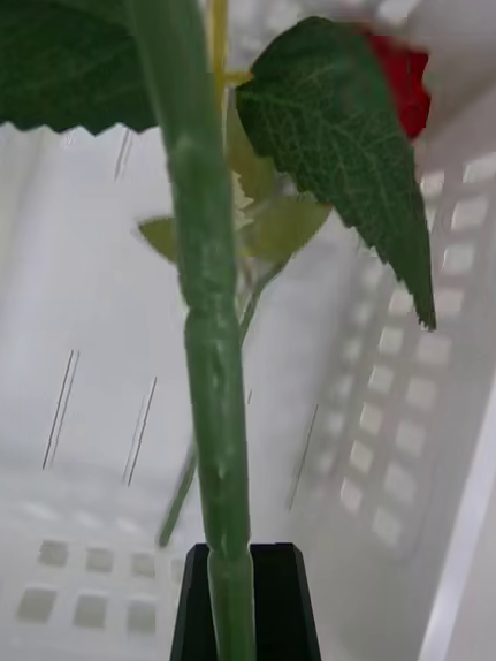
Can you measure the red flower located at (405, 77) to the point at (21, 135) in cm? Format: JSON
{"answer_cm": 20.4}
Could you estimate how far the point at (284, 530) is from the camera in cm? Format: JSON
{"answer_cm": 29.7}
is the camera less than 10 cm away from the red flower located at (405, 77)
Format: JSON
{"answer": false}
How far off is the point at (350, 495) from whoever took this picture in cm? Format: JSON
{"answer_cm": 28.1}
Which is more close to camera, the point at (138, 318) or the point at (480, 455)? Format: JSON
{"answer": "point at (480, 455)"}
